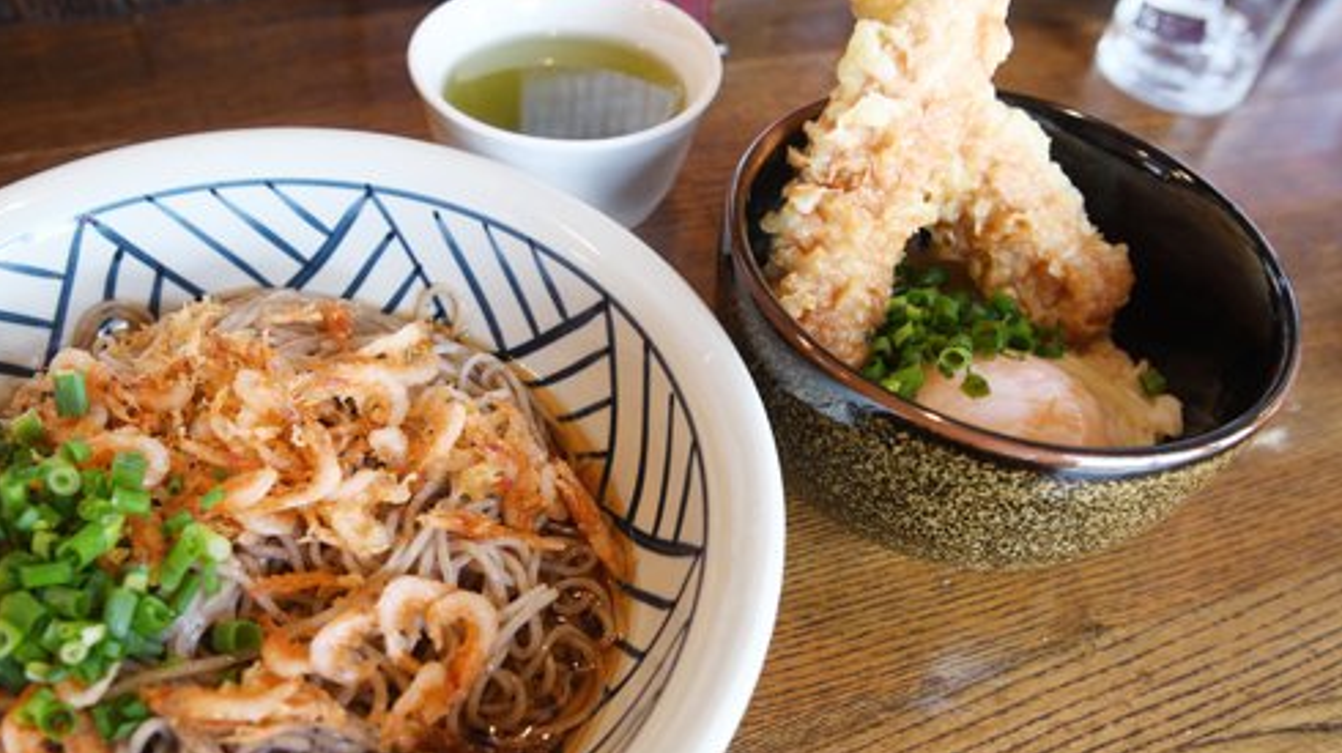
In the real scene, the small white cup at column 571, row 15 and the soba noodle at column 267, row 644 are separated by 24.3 cm, point to point.
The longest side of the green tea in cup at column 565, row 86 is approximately 7.3 cm.
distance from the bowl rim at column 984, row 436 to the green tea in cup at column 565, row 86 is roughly 19.9 cm
